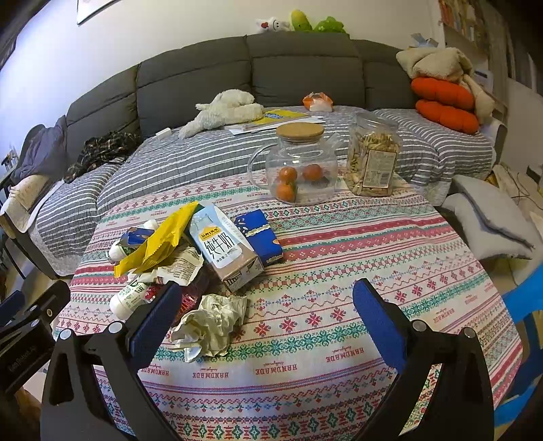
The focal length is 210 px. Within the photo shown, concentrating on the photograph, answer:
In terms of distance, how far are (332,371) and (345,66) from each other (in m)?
1.157

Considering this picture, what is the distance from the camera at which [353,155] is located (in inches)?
14.56

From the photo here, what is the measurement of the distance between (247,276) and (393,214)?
277 millimetres

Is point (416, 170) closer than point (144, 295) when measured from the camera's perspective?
No

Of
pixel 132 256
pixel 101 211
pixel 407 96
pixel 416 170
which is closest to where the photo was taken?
pixel 132 256

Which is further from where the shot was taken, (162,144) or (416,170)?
(162,144)

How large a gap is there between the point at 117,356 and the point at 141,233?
0.927ft

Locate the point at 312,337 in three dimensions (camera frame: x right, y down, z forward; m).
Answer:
(0.047, 0.120, 0.196)

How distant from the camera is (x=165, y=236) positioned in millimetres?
243

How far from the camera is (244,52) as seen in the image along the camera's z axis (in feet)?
2.447

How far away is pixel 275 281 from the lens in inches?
10.13

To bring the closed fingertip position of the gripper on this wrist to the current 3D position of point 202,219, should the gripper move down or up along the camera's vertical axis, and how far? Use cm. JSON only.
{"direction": "up", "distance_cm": 4.3}

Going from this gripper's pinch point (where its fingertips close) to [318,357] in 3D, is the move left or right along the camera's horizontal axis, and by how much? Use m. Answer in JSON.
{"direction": "right", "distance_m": 0.050}

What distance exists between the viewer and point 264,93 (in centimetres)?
82.1

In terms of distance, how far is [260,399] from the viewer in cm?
14.9

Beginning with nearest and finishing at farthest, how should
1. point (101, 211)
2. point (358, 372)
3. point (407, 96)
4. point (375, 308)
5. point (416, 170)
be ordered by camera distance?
point (375, 308) → point (358, 372) → point (101, 211) → point (416, 170) → point (407, 96)

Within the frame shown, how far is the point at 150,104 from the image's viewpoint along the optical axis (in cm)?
76.6

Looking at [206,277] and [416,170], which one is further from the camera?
[416,170]

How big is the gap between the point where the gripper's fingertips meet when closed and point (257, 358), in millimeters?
117

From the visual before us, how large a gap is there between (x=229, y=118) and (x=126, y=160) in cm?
43.5

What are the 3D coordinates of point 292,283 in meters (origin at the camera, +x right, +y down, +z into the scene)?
(0.031, 0.073, 0.253)

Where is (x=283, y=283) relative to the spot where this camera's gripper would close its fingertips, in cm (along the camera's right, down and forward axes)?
(1.8, 3.7, 12.5)

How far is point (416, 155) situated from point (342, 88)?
1.788ft

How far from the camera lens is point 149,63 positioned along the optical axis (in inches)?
28.00

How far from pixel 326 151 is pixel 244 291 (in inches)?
10.36

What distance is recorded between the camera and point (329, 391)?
0.146 meters

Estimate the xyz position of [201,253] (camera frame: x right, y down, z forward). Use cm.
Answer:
(-7.9, 3.6, 24.1)
